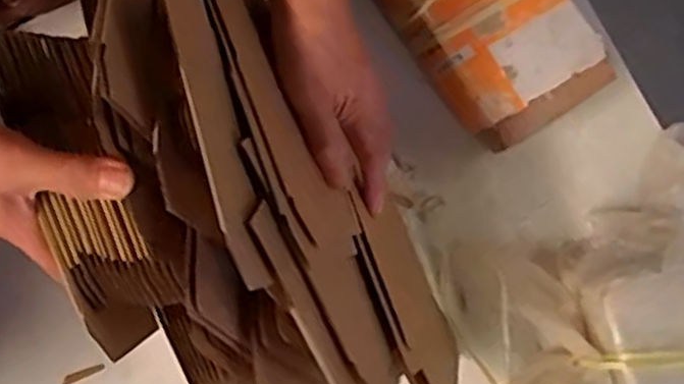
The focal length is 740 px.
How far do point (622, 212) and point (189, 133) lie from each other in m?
0.391

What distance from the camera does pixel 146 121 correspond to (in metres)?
0.373

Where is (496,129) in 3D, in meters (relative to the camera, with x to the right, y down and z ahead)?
(0.121, -0.051, 0.594)

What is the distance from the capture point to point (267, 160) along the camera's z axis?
15.52 inches

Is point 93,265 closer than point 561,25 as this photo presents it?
Yes

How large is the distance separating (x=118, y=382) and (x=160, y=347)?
0.043 m

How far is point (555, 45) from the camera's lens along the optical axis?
1.954 feet

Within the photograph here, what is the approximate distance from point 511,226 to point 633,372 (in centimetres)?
13.7

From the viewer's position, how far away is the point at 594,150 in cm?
66.2

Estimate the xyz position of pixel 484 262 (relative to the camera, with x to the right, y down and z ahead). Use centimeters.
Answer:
(11.5, 5.5, 62.4)

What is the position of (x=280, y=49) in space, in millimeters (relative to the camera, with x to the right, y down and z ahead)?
(-37, -87, 438)

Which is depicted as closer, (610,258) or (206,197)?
(206,197)

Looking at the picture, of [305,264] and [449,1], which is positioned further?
[449,1]

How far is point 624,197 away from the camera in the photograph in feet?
2.113

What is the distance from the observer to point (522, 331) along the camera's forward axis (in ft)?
2.098

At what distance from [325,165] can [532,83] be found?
227 mm

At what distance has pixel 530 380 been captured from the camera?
0.624m

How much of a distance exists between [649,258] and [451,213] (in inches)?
5.96

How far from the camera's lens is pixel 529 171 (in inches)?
25.10

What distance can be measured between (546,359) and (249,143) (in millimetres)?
346

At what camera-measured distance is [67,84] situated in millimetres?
403
